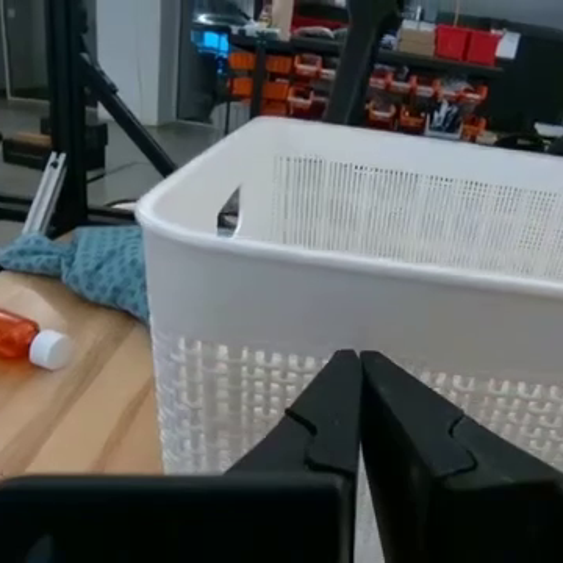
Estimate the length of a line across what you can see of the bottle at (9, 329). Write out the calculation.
Real span ≈ 3.6 cm
Endpoints: (0, 357), (15, 314)
Span in pixels = √((15 − 0)² + (357 − 314)²) = 46 px
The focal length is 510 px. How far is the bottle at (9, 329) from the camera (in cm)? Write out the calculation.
Distance from the camera = focal length × real span ÷ span in pixels = 510 × 3.6 ÷ 46 = 39.9 cm
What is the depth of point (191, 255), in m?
0.096
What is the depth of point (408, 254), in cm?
38.9
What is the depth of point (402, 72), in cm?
209.3
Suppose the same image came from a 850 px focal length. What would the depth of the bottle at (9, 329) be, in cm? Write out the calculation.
Distance from the camera = focal length × real span ÷ span in pixels = 850 × 3.6 ÷ 46 = 66.5 cm
